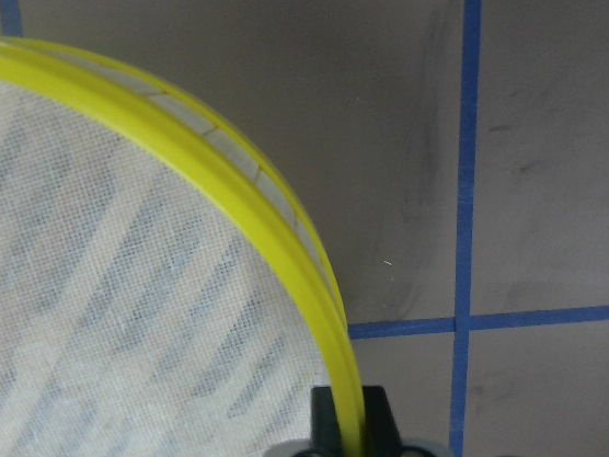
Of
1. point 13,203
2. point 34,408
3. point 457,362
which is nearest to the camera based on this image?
point 13,203

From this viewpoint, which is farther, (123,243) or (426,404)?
(426,404)

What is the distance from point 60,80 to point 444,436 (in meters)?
0.315

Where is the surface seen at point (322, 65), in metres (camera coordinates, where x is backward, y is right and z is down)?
(-0.274, 0.010, -0.089)

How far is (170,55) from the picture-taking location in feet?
0.871

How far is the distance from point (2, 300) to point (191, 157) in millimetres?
96

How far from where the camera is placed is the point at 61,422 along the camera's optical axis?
0.583ft

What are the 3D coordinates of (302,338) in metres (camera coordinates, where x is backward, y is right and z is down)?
(-0.160, -0.001, 0.035)

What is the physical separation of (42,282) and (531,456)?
12.97 inches

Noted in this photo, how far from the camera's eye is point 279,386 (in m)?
0.166

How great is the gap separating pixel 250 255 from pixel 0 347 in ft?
0.296

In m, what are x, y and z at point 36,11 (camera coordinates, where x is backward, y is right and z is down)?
(-0.255, -0.134, -0.109)

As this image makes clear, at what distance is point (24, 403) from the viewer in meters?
0.176

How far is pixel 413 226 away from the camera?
299 mm

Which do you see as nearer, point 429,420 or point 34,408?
point 34,408

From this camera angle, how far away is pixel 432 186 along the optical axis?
0.295 meters

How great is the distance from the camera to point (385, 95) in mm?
281

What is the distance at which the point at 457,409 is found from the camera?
0.328 meters

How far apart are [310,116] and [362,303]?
11.4 cm

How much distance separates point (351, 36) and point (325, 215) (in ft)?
0.324

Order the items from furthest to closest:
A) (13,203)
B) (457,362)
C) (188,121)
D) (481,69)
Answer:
(457,362) → (481,69) → (13,203) → (188,121)

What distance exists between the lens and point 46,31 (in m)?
0.258

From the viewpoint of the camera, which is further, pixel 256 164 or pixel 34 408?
pixel 34 408
